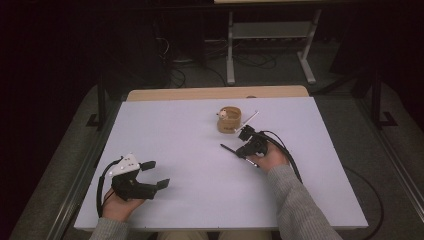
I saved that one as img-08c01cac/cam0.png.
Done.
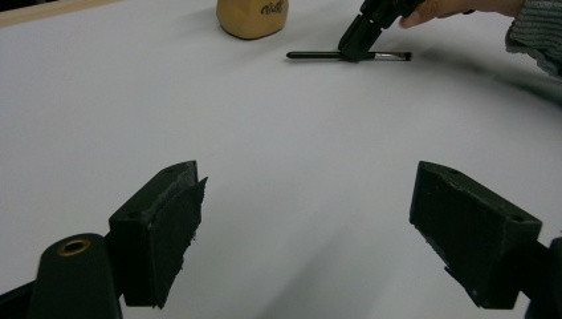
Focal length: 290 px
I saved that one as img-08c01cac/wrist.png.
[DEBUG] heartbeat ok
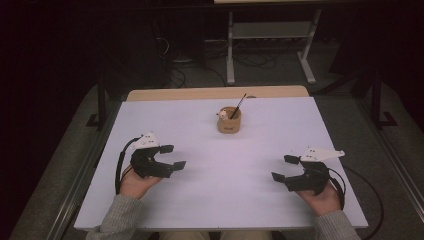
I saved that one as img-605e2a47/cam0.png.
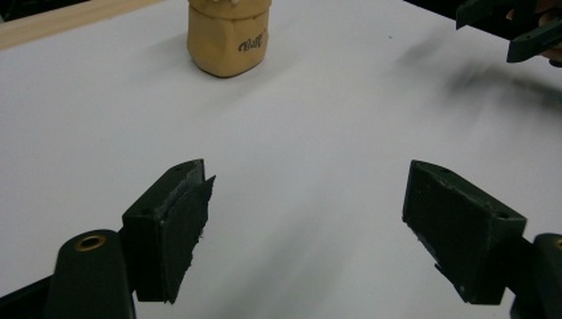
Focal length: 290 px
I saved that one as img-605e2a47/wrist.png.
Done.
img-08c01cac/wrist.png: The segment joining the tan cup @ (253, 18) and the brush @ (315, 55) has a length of 7.7 cm.
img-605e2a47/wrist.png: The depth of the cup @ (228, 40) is 26.3 cm.
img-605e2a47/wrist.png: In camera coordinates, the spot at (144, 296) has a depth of 7.1 cm.
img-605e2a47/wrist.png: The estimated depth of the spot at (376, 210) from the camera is 22.0 cm.
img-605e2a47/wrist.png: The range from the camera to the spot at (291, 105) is 28.3 cm.
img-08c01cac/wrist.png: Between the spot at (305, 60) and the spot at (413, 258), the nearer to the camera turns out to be the spot at (413, 258).
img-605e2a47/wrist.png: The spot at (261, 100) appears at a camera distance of 28.1 cm.
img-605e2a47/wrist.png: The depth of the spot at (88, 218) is 18.8 cm.
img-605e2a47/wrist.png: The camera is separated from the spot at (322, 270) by 18.7 cm.
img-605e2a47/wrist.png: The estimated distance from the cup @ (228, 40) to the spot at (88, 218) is 18.3 cm.
